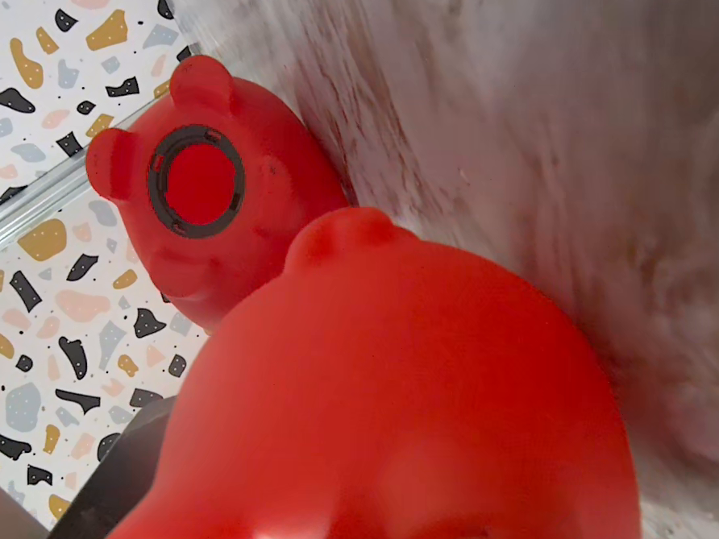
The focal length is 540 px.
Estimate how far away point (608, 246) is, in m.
0.090
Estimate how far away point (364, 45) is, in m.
0.137
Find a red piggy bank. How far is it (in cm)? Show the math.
Location: (217, 176)
Endpoints: (135, 250), (292, 113)
Size in the image = √((292 - 135)² + (250 - 113)²) = 208 px
True size ≈ 9.1 cm
Depth = focal length · true size / size in the image = 540 · 9.1 / 208 = 23.6 cm
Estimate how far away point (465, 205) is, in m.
0.138
